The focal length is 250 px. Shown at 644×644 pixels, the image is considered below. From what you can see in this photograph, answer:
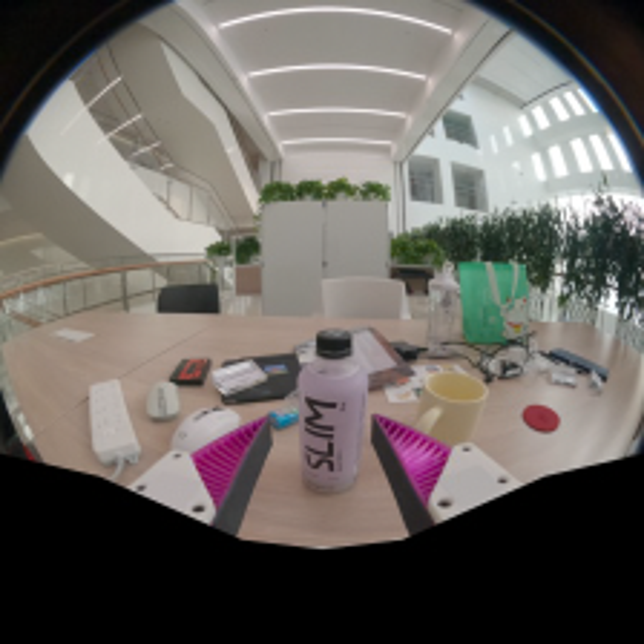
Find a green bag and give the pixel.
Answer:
[493,300]

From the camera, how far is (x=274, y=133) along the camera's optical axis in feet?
20.02

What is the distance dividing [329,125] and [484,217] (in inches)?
219.40

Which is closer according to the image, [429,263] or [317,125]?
[429,263]

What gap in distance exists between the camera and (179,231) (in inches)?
149.85

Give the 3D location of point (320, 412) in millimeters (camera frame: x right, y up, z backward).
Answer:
(-3, -76, -200)

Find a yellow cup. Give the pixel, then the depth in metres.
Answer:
[455,386], 0.323 metres

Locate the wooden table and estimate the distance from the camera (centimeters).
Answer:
[116,352], 57.5 centimeters

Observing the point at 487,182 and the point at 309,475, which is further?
the point at 487,182

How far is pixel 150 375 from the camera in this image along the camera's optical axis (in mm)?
463

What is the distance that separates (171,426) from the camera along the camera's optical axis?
12.03 inches

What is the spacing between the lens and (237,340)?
0.74 metres

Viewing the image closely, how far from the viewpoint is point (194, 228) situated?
432.3cm

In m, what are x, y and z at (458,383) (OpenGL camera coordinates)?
(0.197, -0.092, -0.321)

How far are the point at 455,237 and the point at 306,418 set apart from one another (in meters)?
4.73

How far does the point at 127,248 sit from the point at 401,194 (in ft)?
24.84

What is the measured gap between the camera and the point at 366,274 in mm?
2978

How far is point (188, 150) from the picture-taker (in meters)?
3.87

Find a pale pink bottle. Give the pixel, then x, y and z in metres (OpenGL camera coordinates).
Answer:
(332, 418), at (0.007, -0.081, -0.199)

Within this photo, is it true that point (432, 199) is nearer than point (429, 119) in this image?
No

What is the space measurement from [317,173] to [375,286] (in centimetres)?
773.8

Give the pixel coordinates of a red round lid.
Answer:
[541,418]
